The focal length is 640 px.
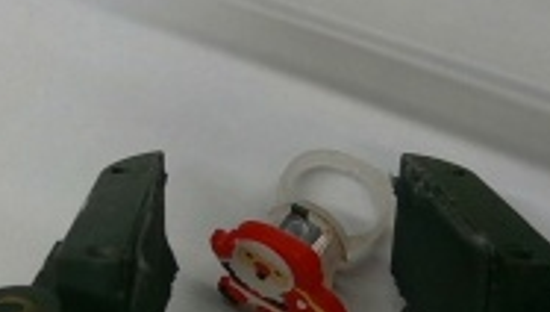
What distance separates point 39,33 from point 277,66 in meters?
0.054

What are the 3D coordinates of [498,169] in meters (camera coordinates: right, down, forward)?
(0.041, 0.002, 0.121)

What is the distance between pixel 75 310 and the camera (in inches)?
2.63

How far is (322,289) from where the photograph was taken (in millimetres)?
86

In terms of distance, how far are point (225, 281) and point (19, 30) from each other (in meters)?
0.075

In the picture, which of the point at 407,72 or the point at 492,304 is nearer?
the point at 492,304

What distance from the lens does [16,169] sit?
0.126 m

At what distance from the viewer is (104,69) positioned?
0.441ft

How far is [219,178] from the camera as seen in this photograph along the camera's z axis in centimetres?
12.3

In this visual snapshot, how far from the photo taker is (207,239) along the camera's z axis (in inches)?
4.67

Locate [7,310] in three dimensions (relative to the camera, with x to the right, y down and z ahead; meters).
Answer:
(-0.027, 0.016, 0.063)

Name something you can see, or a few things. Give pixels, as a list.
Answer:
- red Santa ring (289, 266)

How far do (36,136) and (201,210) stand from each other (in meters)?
0.039

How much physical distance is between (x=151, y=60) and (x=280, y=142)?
0.034m

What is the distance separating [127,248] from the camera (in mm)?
70

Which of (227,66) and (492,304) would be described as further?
(227,66)

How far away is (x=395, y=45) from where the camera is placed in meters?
0.132

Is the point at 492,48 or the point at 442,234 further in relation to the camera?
the point at 492,48
